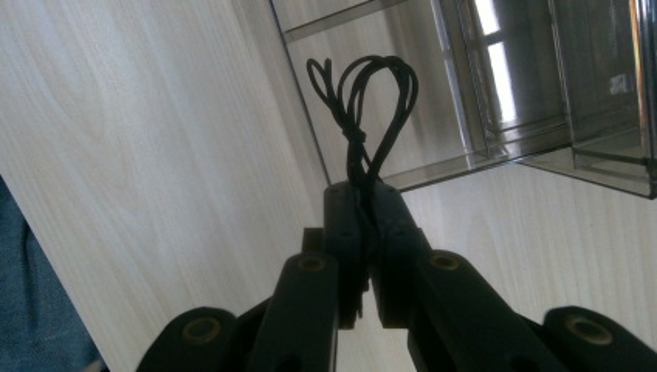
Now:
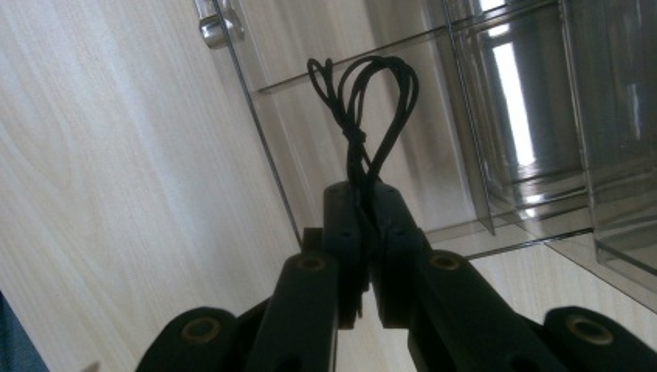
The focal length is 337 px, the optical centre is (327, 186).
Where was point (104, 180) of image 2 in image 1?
[135, 131]
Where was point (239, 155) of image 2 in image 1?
[259, 107]
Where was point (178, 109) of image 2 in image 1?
[205, 64]
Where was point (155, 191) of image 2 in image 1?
[182, 141]
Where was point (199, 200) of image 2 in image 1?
[222, 149]
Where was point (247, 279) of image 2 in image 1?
[265, 224]
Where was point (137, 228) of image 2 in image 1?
[164, 177]
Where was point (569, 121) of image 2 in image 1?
[552, 74]
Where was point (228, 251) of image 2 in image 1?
[248, 198]
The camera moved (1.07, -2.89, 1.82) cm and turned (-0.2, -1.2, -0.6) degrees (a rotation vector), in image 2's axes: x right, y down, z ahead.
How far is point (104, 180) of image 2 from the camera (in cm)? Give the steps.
In image 1: (135, 131)
Lens distortion: small
With the camera's turn undone = (135, 131) rotated by (0.2, 1.2, 0.6) degrees = (145, 128)
Shift in y = 128 - 180 = -52 px
Pixels from centre = 128 - 186 = -58 px
Depth = (focal length × move down - pixels from centre × move ahead) / shift = (337 × (-2.89) - (-58) × 1.82) / (-52) = (-973.93 - (-105.56)) / (-52) = -868.37 / (-52) = 16.7 cm
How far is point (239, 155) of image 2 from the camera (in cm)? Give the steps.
In image 1: (259, 107)
Lens distortion: small
With the camera's turn undone = (259, 107) rotated by (0.2, 1.2, 0.6) degrees = (267, 105)
Shift in y = 105 - 155 = -50 px
Pixels from centre = 105 - 186 = -81 px
Depth = (focal length × move down - pixels from centre × move ahead) / shift = (337 × (-2.89) - (-81) × 1.82) / (-50) = (-973.93 - (-147.42)) / (-50) = -826.51 / (-50) = 16.5 cm
